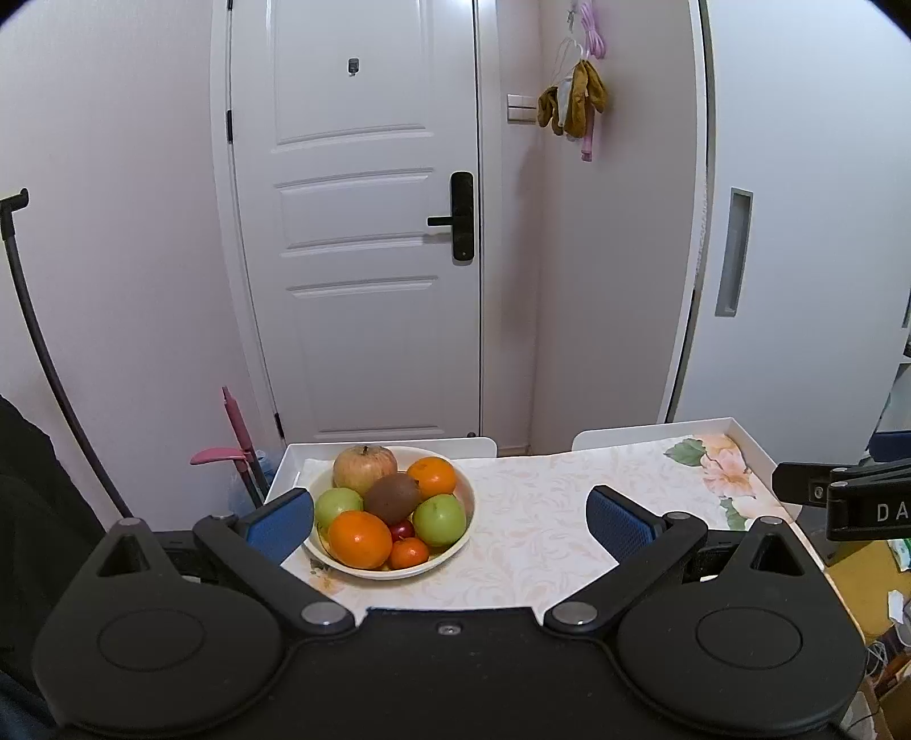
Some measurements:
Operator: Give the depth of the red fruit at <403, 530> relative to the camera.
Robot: ~0.402 metres.
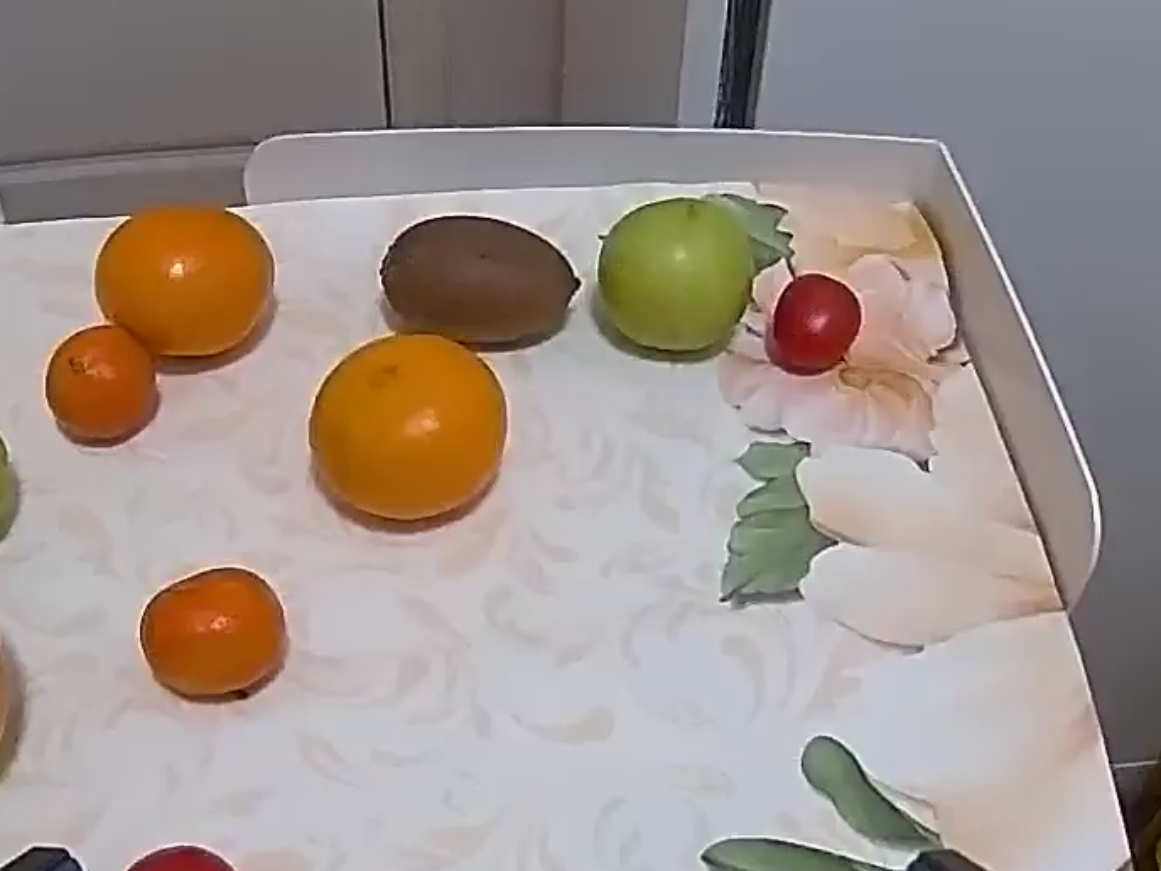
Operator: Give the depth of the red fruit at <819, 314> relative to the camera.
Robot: ~0.413 metres.
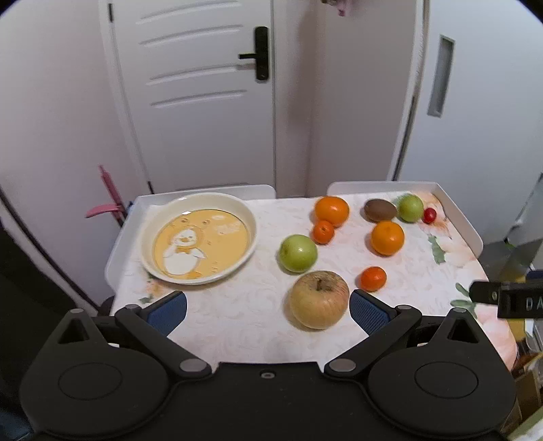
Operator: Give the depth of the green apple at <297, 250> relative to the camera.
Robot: ~0.344 metres.
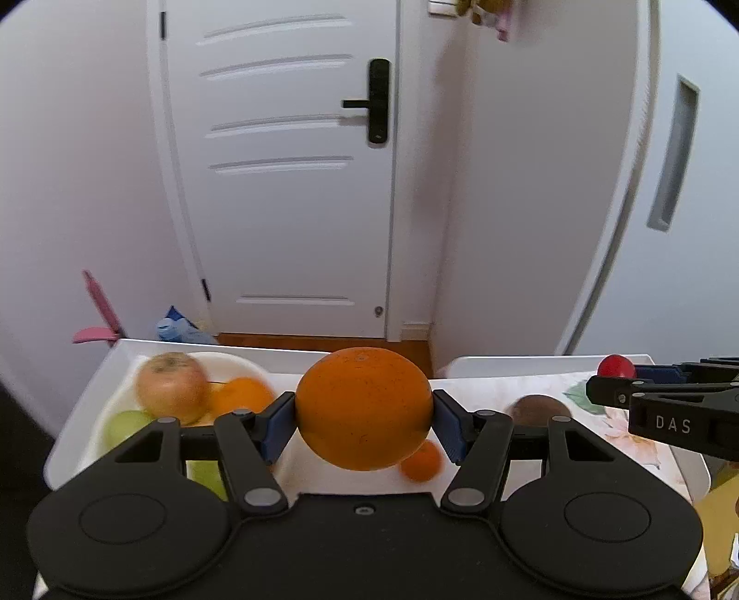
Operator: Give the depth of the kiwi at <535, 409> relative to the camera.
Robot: ~0.283 metres.
